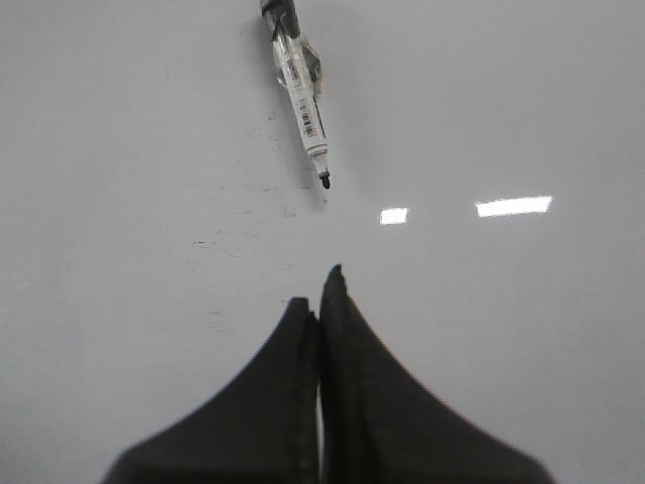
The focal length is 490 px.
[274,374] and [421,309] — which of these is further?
[421,309]

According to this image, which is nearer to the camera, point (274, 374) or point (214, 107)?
point (274, 374)

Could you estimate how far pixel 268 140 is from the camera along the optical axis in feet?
1.08

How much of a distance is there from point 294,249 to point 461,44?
17.5 centimetres

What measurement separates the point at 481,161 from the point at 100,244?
0.843 ft

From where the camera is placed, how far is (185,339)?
0.32 m

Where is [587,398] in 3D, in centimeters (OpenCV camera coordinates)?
(16.3, 11.1, 30.8)

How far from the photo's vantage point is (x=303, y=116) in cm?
30.9

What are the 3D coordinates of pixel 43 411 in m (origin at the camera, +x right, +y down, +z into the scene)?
(-0.182, 0.125, 0.324)

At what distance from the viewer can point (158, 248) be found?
1.077 feet

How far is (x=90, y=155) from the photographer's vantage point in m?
0.34

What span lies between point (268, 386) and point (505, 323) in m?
0.27

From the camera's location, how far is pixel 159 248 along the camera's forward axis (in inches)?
12.92

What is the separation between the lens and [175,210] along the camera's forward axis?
330 millimetres

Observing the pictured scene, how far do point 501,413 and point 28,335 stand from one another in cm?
30.8

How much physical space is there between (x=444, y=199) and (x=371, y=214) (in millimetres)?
49

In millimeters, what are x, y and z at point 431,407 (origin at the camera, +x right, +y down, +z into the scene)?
(16, 27, 72)

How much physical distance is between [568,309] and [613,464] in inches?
3.82

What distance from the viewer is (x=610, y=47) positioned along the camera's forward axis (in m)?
0.32

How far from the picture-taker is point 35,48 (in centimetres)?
34.1
